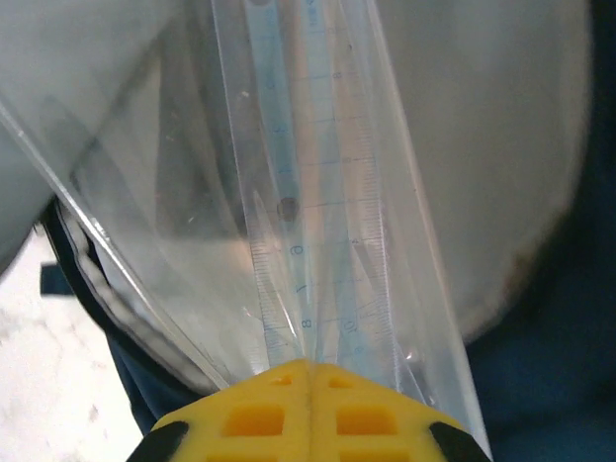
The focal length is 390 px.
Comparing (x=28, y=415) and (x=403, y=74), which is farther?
(x=28, y=415)

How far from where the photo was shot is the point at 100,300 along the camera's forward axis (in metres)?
0.21

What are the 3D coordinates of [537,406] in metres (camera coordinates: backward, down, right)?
(-0.178, 0.081, 0.106)

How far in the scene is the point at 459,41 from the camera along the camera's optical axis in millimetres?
207

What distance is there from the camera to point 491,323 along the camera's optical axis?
0.634ft

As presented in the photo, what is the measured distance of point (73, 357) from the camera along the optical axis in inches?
12.59

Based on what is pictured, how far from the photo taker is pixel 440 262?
198 mm

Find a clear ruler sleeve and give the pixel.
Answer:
(322, 190)

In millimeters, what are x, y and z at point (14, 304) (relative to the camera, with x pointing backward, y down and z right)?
(-357, 68, -271)

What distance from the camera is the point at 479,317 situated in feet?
0.64

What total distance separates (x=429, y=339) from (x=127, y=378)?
0.521ft

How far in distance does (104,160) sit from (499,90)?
8.74 inches

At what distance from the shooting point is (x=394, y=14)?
210 mm

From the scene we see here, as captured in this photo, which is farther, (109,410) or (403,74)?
(109,410)

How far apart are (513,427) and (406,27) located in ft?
0.69

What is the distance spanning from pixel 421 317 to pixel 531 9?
163 mm

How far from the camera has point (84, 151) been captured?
22.5 centimetres
